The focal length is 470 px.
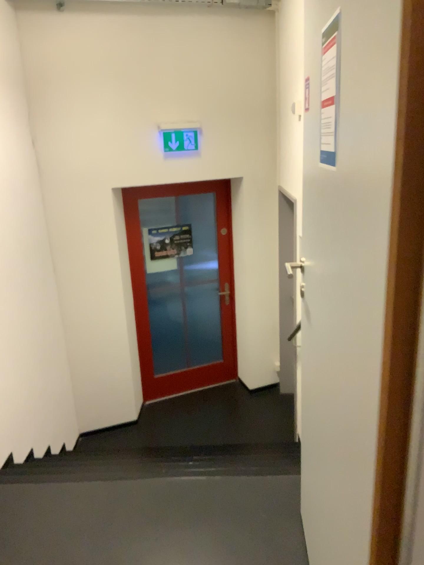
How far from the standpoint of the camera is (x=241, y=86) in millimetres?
3896

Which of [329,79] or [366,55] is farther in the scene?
[329,79]

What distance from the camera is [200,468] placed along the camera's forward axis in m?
2.36

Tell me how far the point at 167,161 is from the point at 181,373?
210 centimetres

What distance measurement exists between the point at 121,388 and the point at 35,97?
2424mm

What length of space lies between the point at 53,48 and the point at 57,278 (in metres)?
1.65

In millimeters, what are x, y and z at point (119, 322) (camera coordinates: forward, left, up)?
(3986, 772, -387)

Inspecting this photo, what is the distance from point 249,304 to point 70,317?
1.60 meters

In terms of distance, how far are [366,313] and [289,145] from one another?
280 cm

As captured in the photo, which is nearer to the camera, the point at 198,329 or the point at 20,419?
the point at 20,419

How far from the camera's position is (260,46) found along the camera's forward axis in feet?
12.8

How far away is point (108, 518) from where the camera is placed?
1875 millimetres

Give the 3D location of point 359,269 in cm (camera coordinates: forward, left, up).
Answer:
(77, -24, 1)

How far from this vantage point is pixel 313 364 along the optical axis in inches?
52.2

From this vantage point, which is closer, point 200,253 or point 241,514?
point 241,514

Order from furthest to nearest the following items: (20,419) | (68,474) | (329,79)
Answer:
(20,419)
(68,474)
(329,79)

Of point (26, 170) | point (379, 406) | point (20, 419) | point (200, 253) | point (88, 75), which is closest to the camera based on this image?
point (379, 406)

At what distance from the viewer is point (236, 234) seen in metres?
4.25

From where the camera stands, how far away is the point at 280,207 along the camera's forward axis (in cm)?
422

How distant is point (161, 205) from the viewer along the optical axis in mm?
4250

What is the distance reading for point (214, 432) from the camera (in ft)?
13.4

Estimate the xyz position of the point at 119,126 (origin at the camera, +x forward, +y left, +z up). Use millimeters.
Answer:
(3594, 696, 1142)

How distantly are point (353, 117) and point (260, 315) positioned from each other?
12.0 feet
